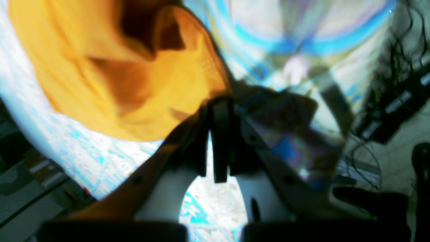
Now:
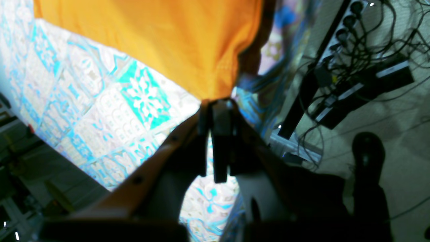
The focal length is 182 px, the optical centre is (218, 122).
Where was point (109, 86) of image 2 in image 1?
hidden
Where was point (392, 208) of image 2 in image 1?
out of view
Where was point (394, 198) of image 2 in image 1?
out of view
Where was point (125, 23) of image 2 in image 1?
hidden
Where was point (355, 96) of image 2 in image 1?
[405, 108]
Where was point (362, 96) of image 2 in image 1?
[416, 105]
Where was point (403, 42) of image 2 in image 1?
out of view
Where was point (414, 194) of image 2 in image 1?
out of view
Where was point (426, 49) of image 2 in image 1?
out of view
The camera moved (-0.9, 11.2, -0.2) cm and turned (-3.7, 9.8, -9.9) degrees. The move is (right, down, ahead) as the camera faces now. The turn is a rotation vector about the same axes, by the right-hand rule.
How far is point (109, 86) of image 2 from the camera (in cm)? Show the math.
Same point in image 1: hidden, so can't triangulate
Depth by eye: about 28.4 cm
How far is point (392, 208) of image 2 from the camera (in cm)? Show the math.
Same point in image 1: out of view, so can't triangulate
Depth by eye: about 91.1 cm
